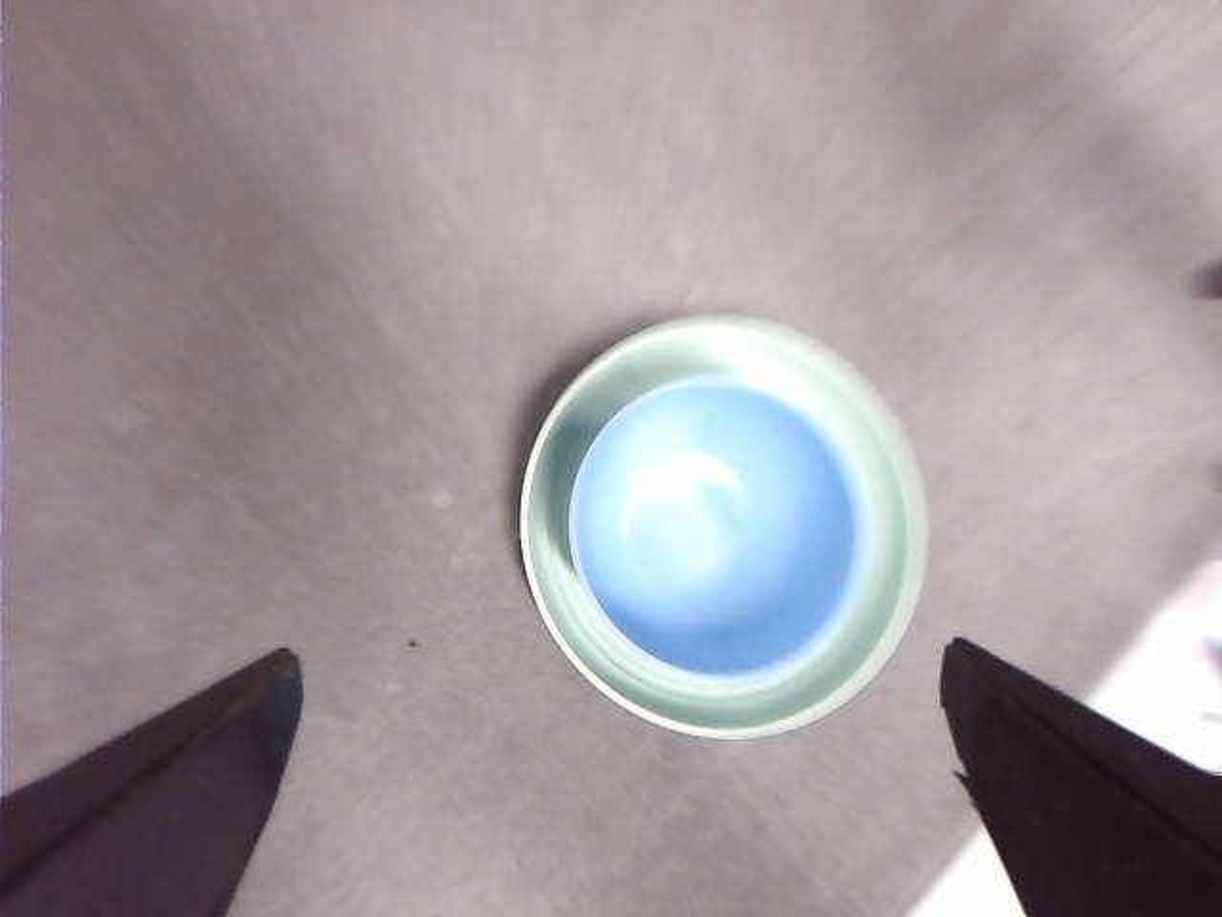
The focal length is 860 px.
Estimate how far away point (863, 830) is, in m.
0.427
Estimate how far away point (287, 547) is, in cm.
40.4
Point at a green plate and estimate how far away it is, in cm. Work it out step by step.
Position in the image: (778, 362)
Opposite edges: (724, 318), (724, 736)
Apparent size = 736 − 318 = 418 px
Physical size ≈ 20.7 cm
Distance from the camera = focal length × physical size / apparent size = 860 × 20.7 / 418 = 42.6 cm
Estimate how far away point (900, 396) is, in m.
0.474
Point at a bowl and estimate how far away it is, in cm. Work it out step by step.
Position in the image: (722, 501)
Opposite edges: (724, 316), (724, 736)
Apparent size = 736 − 316 = 420 px
Physical size ≈ 20.8 cm
Distance from the camera = focal length × physical size / apparent size = 860 × 20.8 / 420 = 42.6 cm
